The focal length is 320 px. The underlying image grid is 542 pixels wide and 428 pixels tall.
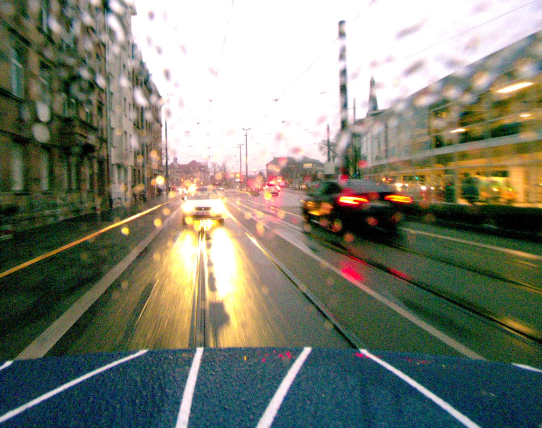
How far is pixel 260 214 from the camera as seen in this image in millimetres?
17262

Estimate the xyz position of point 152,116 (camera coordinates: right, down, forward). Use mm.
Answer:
(-15855, -12904, 39144)

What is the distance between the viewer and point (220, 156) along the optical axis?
42.5 meters

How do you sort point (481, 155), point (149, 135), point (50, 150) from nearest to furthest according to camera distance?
point (50, 150) → point (481, 155) → point (149, 135)

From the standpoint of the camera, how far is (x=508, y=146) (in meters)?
16.2

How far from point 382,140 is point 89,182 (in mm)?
28213

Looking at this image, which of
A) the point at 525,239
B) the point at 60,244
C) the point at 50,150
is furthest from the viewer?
the point at 50,150

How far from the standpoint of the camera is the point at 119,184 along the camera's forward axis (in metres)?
23.1

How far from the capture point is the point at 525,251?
9.11 meters

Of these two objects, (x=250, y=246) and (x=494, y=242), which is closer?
(x=250, y=246)

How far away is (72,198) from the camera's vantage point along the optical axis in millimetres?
14656

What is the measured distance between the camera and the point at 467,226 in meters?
11.9

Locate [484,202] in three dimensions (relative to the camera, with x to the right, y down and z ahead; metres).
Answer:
(10.79, -0.75, 19.73)

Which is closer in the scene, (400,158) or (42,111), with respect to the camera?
(42,111)

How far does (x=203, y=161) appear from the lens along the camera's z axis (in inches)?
1997

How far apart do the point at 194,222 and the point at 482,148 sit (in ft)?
46.4

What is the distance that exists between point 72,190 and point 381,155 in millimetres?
24158

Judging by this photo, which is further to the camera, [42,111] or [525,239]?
[42,111]

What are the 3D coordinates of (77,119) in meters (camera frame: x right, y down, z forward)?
(-8.96, -4.37, 12.93)

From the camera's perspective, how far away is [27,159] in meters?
10.5

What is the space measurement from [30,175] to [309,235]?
35.0 ft

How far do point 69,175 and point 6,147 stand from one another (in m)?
5.62

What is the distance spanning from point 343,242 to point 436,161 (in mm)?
14324
